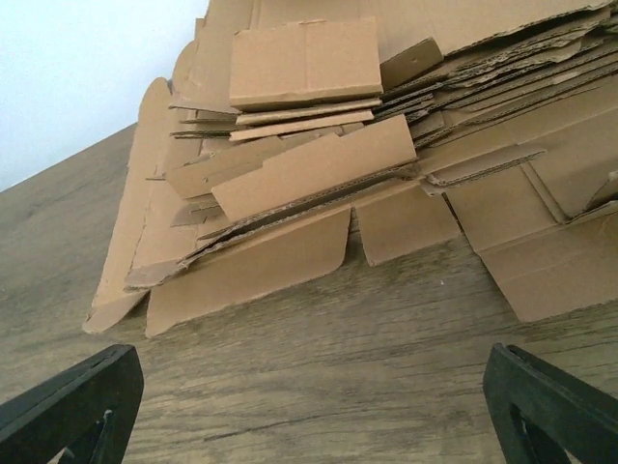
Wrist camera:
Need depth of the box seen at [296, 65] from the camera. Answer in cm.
It's 22.0 cm away.

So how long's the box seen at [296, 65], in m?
It's about 0.087 m long.

